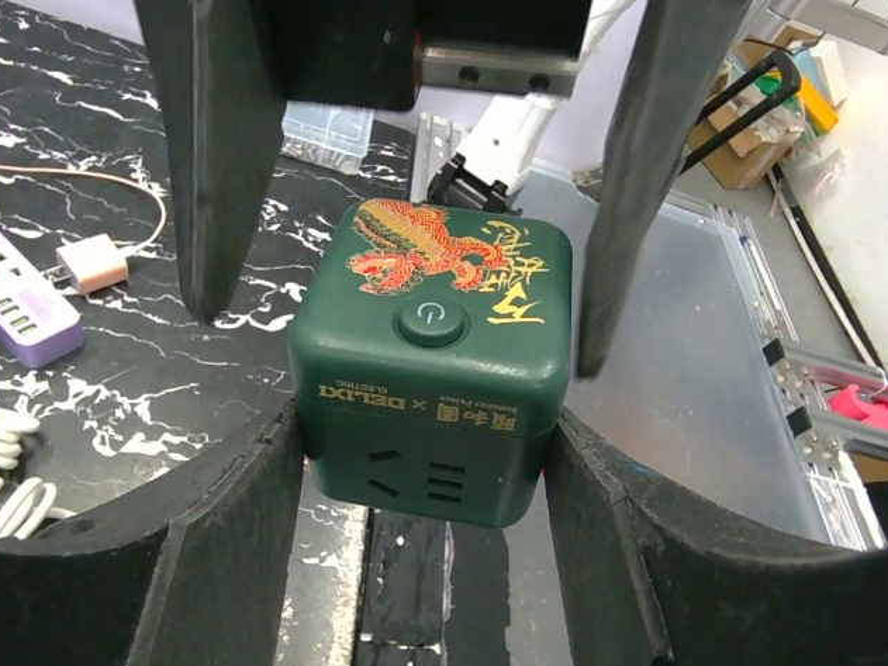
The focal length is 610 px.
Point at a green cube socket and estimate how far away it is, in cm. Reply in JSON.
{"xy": [432, 324], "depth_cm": 11.6}
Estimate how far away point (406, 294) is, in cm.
12.5
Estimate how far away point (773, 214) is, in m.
2.88
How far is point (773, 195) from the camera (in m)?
3.00
